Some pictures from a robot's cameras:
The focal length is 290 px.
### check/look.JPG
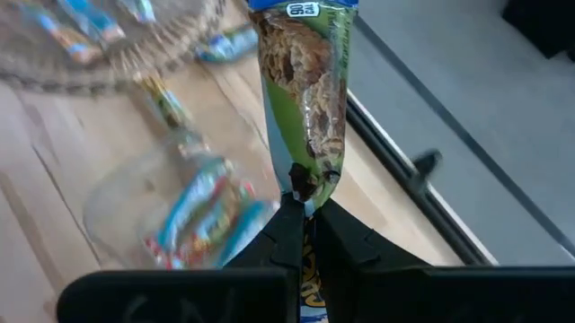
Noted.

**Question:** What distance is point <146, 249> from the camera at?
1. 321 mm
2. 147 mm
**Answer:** 1

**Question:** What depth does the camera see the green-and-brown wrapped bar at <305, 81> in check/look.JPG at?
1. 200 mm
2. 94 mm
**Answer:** 2

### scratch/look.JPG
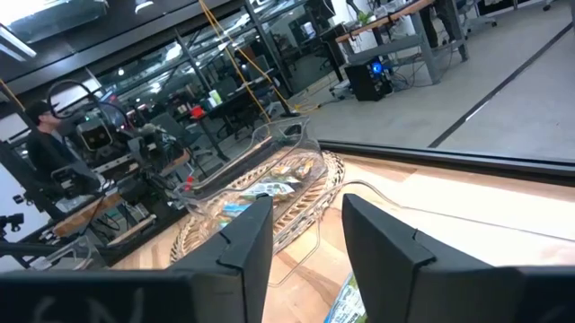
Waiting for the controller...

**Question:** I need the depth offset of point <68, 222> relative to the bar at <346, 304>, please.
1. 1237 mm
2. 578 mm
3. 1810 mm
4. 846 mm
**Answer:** 1

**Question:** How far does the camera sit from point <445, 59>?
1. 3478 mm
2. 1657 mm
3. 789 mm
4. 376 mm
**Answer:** 1

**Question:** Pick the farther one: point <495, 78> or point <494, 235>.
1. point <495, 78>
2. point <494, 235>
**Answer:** 1

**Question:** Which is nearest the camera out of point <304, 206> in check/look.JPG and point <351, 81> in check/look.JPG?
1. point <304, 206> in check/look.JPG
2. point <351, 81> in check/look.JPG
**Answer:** 1

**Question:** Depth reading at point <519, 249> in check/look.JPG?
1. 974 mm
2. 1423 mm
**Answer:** 2

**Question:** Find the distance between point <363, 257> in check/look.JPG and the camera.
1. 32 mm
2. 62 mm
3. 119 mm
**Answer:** 2

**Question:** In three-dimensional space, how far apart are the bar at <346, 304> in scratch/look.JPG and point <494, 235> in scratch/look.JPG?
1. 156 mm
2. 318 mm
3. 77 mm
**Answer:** 1

